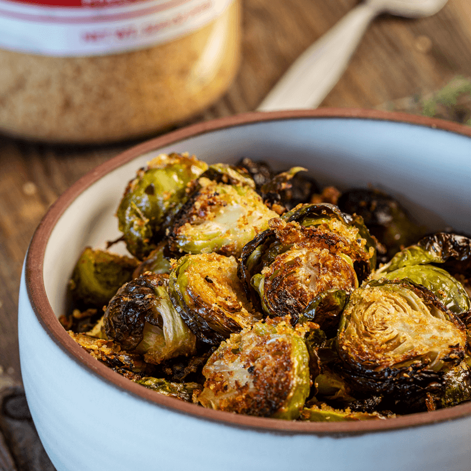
how far the roasted brussels sprout @ (305, 264) from the point at (27, 304)
Answer: about 7.9 cm
Would you say the roasted brussels sprout @ (305, 264) sits under 35 cm away from the camera?
Answer: yes
distance camera the point at (180, 347)
Answer: about 26.1 cm
How far is the point at (27, 304) from where the picture was taken?
Answer: about 26.0 cm
Does the camera see the point at (460, 251) from a shorter distance than the point at (13, 403)?
Answer: yes
Any idea how far the point at (460, 251) is from the point at (13, 403)?
Answer: about 17.6 cm
